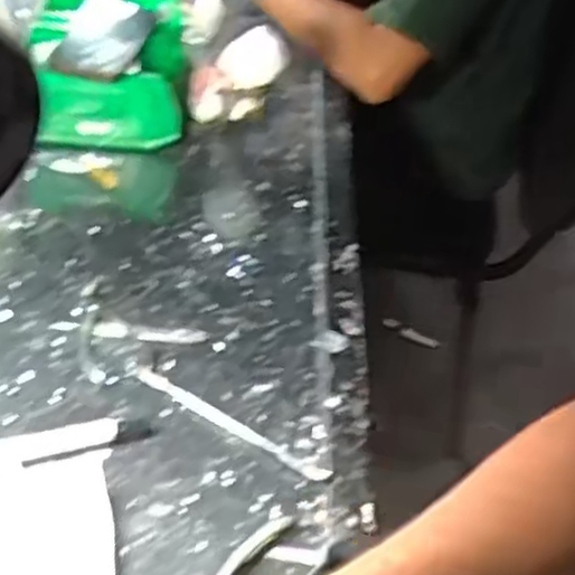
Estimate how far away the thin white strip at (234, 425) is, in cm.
62.2
